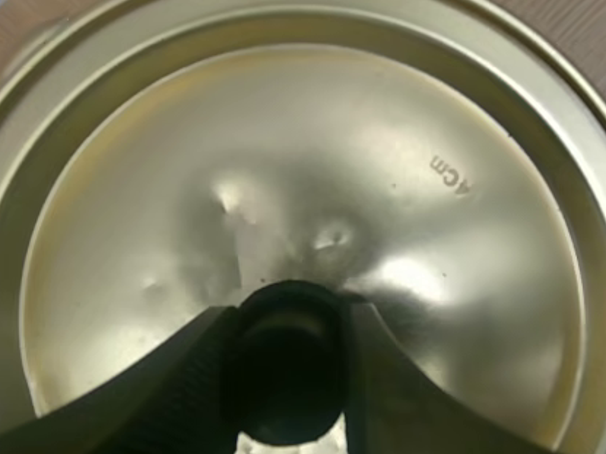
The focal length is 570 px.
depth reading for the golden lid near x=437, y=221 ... 140 millimetres
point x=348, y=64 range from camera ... 139 millimetres
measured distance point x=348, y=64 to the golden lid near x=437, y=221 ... 45 millimetres
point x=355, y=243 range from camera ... 142 millimetres
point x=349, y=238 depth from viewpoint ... 142 millimetres
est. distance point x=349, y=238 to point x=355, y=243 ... 2 millimetres
